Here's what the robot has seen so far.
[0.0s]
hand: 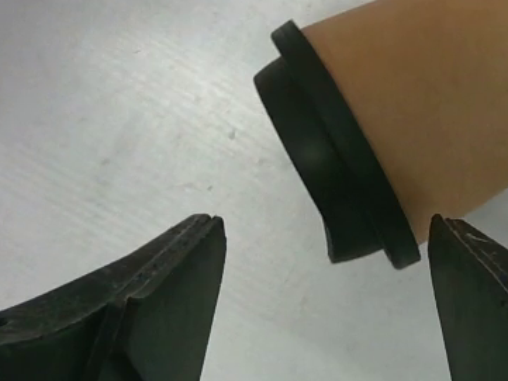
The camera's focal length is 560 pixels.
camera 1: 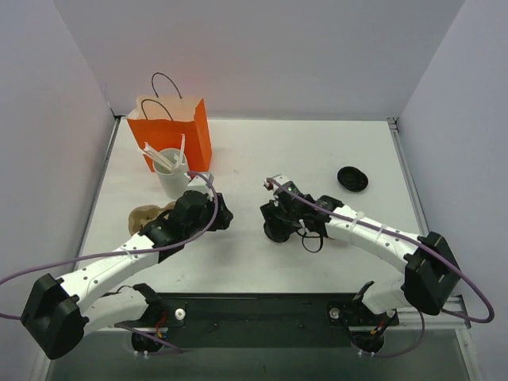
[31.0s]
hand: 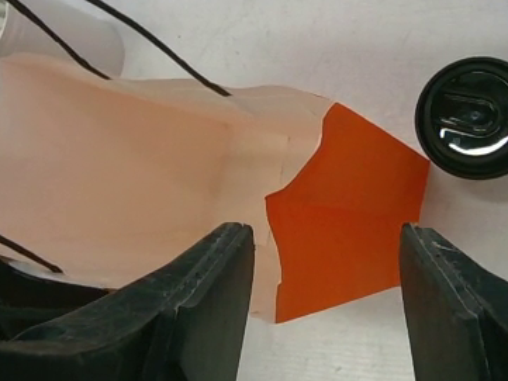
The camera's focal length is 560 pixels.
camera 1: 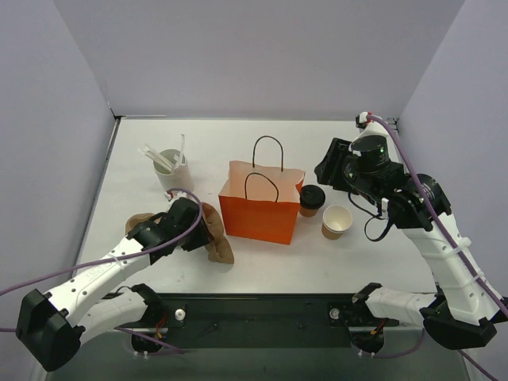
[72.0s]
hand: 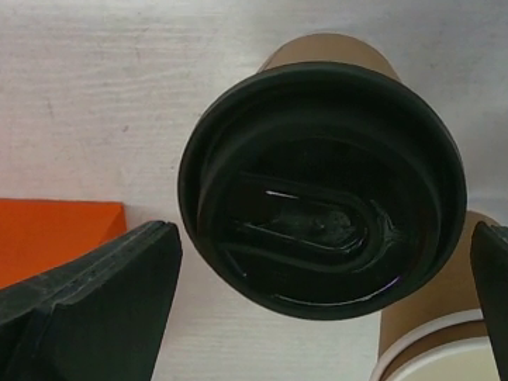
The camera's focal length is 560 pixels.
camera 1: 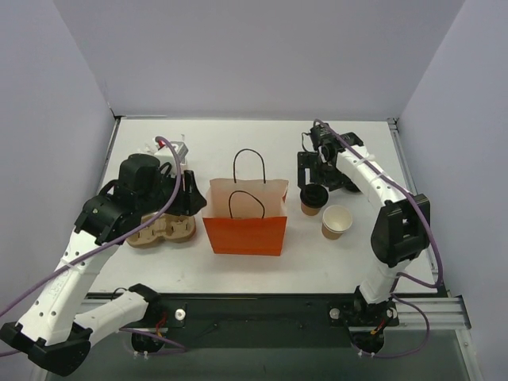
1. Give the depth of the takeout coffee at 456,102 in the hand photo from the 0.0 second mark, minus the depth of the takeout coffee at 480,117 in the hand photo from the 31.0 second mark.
-228 millimeters
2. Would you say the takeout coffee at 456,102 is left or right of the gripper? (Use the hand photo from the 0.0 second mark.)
Right
